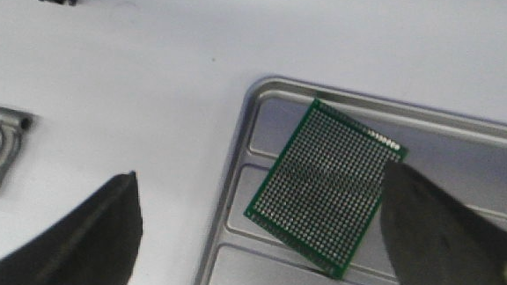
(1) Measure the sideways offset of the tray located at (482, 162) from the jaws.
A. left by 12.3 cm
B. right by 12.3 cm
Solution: B. right by 12.3 cm
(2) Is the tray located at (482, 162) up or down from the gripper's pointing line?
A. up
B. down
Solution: B. down
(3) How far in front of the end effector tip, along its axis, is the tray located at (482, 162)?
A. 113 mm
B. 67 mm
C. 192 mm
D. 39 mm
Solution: A. 113 mm
